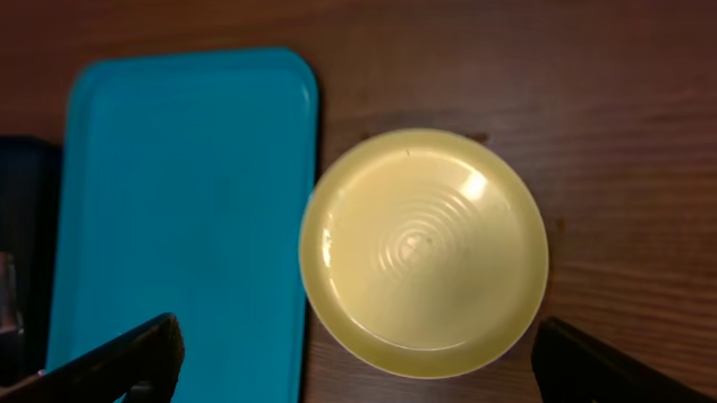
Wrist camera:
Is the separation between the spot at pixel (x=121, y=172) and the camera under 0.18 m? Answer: No.
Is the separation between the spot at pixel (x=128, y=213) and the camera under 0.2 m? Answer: No.
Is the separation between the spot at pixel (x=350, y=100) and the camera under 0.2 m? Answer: No.
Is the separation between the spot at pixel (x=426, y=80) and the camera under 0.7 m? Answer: Yes.
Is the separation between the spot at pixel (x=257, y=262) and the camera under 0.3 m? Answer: No.
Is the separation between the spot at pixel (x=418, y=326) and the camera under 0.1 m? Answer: No.
